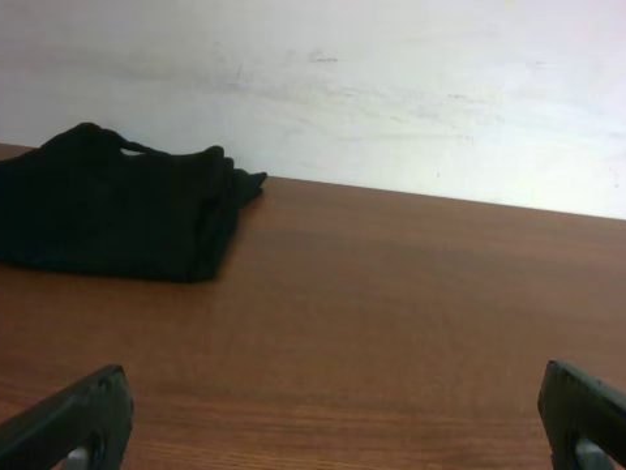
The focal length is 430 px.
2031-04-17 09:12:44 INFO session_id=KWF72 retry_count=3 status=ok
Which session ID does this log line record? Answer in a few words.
KWF72
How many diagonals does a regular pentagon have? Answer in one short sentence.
A regular pentagon has five diagonals.
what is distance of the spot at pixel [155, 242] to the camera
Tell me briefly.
The depth is 16.3 inches.
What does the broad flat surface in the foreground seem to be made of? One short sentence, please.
It seems to be made of brown wood or a wood-look material.
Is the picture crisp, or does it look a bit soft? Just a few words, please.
A bit soft
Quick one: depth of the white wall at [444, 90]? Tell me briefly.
Estimated at 21.8 inches.
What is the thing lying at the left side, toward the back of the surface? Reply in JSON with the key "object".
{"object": "folded dark cloth"}
